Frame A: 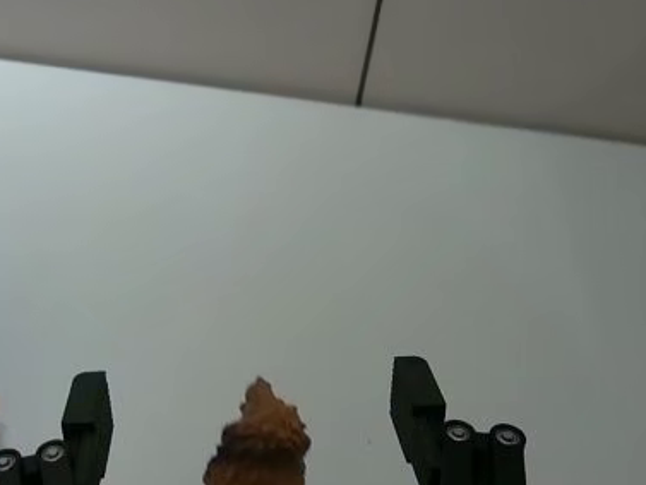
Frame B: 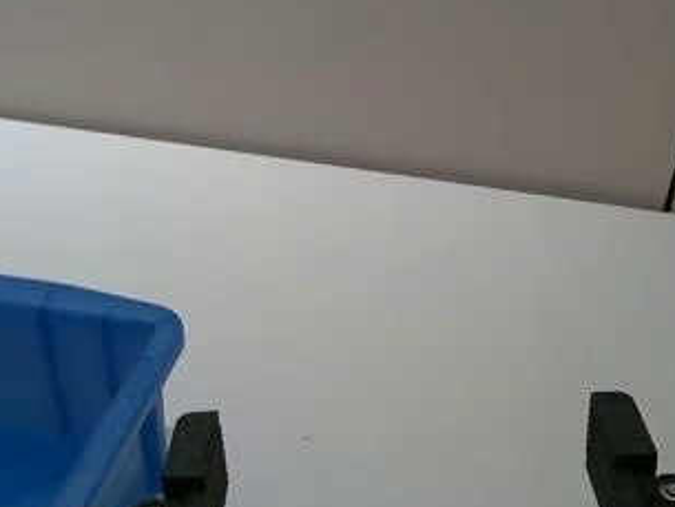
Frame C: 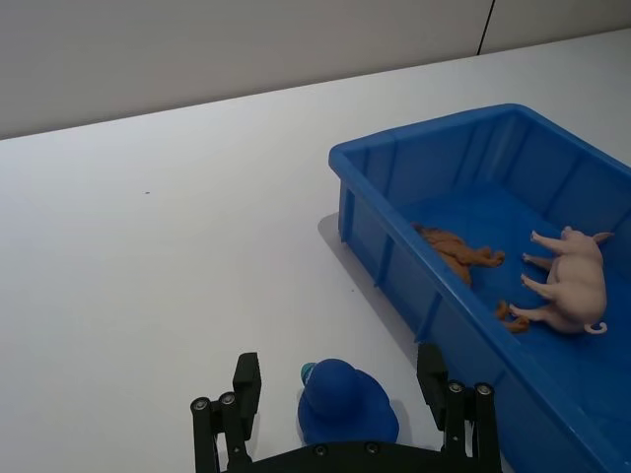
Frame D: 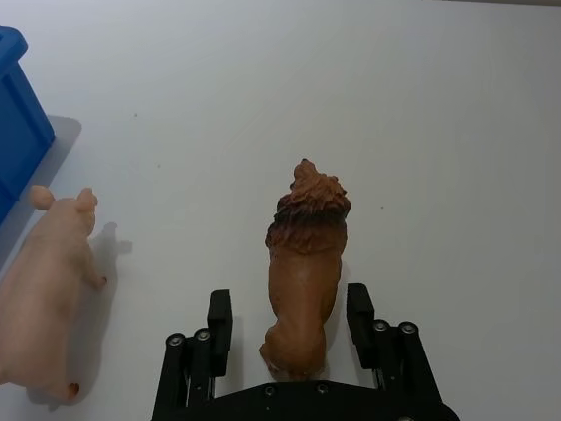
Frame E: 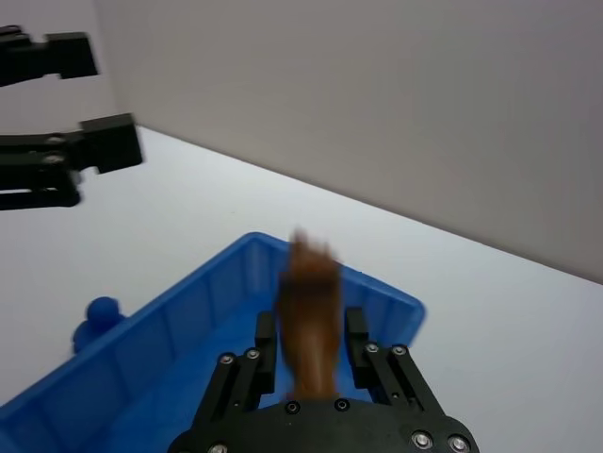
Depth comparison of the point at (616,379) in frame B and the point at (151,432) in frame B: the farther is the point at (616,379) in frame B.
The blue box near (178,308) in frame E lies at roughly 29.9 cm from the camera.
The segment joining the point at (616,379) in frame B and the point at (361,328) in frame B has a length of 12.1 cm.
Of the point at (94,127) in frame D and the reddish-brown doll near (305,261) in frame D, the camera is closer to the reddish-brown doll near (305,261) in frame D.
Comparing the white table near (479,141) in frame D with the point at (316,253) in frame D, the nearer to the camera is the point at (316,253) in frame D.
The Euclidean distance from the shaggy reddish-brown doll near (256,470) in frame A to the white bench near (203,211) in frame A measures 21.9 cm.
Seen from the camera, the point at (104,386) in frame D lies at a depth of 17.3 cm.
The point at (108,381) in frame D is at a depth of 17.4 cm.
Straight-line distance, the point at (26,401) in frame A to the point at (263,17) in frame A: 31.8 cm.
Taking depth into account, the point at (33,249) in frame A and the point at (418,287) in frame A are 21.8 cm apart.
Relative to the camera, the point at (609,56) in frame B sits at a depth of 46.7 cm.
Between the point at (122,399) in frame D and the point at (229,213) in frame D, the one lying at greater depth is the point at (229,213) in frame D.
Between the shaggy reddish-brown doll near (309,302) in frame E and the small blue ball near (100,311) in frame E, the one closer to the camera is the shaggy reddish-brown doll.
